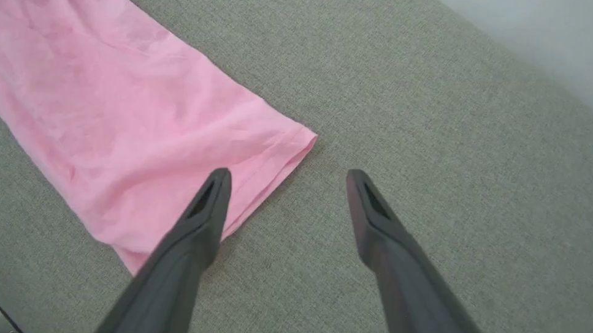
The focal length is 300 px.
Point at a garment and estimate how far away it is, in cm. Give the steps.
Location: (128, 117)
Edge pixels: (41, 169), (156, 21)
Apparent size = sqrt((156 - 41)**2 + (169 - 21)**2) = 187 px
Actual size ~ 15.0 cm
Depth = focal length * actual size / apparent size = 300 * 15.0 / 187 = 24.1 cm
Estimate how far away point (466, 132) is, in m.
0.276
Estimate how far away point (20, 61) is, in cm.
23.2
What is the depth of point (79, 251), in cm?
22.8
